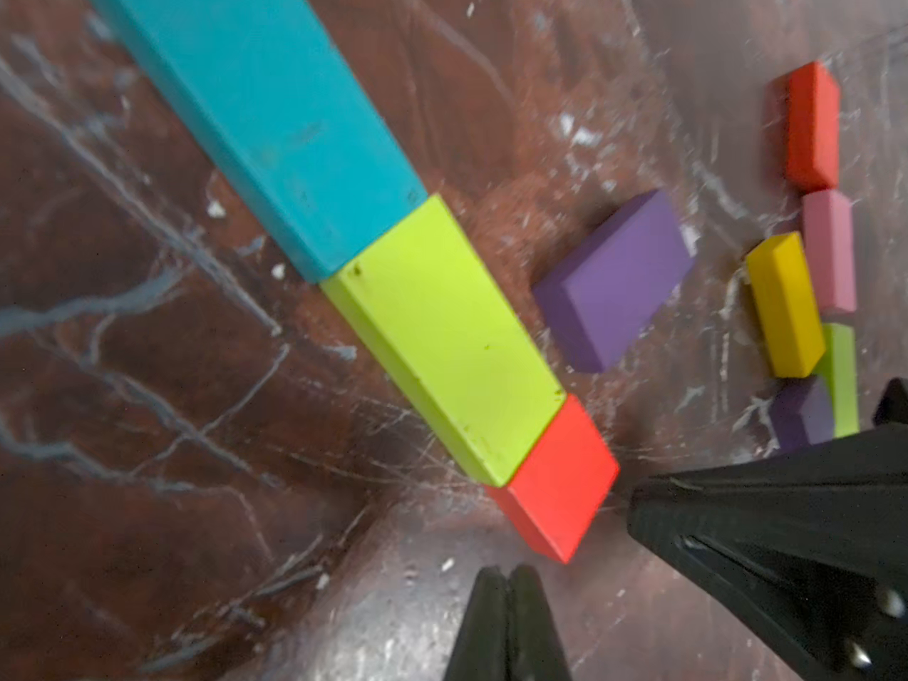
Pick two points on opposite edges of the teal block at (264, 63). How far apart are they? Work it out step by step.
True size ~ 3.1 cm
Opposite edges: (182, 119), (322, 25)
Size in the image = sqrt((322 - 182)**2 + (119 - 25)**2) = 169 px
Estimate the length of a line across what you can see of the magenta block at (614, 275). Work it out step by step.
True size ~ 3.1 cm
Opposite edges: (583, 242), (651, 316)
Size in the image = sqrt((651 - 583)**2 + (316 - 242)**2) = 100 px
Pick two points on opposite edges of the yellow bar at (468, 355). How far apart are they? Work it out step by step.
True size ~ 5.9 cm
Opposite edges: (378, 239), (535, 442)
Size in the image = sqrt((535 - 378)**2 + (442 - 239)**2) = 257 px
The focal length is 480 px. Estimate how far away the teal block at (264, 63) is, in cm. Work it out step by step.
Depth = focal length * true size / size in the image = 480 * 3.1 / 169 = 8.8 cm
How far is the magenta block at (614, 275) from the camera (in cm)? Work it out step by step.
Depth = focal length * true size / size in the image = 480 * 3.1 / 100 = 14.9 cm
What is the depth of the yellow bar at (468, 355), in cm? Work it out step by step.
Depth = focal length * true size / size in the image = 480 * 5.9 / 257 = 11.0 cm
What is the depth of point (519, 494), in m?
0.116
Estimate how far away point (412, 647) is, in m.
0.112
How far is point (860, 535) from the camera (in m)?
0.111
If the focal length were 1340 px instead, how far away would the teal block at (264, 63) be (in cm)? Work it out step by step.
Depth = focal length * true size / size in the image = 1340 * 3.1 / 169 = 24.6 cm
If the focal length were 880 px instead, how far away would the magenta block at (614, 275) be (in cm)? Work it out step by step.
Depth = focal length * true size / size in the image = 880 * 3.1 / 100 = 27.3 cm
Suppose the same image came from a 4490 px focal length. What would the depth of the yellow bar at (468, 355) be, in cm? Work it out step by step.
Depth = focal length * true size / size in the image = 4490 * 5.9 / 257 = 103.1 cm
